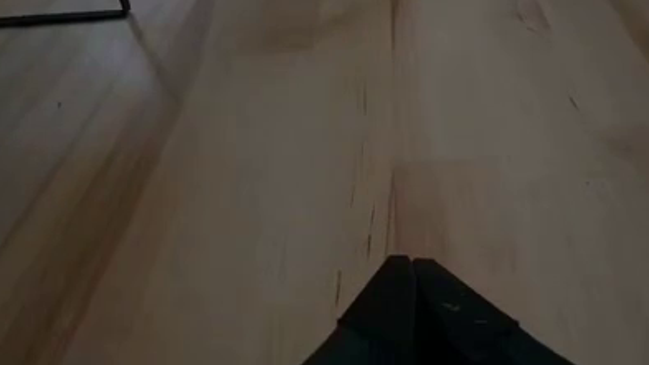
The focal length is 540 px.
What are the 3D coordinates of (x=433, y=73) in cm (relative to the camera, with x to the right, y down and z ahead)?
(5.9, -5.8, 28.4)

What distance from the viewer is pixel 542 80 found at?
266 mm

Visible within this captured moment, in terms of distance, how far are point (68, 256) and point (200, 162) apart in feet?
0.222

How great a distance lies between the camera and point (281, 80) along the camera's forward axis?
29.8 centimetres

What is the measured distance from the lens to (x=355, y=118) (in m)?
0.263

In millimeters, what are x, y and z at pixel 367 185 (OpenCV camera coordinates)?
(19, 1, 228)

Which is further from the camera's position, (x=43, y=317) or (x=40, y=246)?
(x=40, y=246)

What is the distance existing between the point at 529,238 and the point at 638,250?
39mm

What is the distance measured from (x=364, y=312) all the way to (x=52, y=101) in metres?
0.290

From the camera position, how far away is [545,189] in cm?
21.2

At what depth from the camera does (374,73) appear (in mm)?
291

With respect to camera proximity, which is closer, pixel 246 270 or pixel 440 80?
pixel 246 270

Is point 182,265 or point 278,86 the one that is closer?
point 182,265

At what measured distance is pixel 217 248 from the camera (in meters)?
0.214

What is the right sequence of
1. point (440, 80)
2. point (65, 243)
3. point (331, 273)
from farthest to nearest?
1. point (440, 80)
2. point (65, 243)
3. point (331, 273)

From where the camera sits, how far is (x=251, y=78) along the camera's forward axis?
0.303m

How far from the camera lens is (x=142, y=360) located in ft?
0.598

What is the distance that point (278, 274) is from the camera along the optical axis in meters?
0.200

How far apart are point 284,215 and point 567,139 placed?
129mm

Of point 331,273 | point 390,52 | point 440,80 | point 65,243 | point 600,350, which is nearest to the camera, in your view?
point 600,350

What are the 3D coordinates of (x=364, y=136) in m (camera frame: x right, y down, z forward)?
(0.019, -0.022, 0.253)

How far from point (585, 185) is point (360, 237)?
9.4 cm

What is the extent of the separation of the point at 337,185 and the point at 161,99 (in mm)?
125
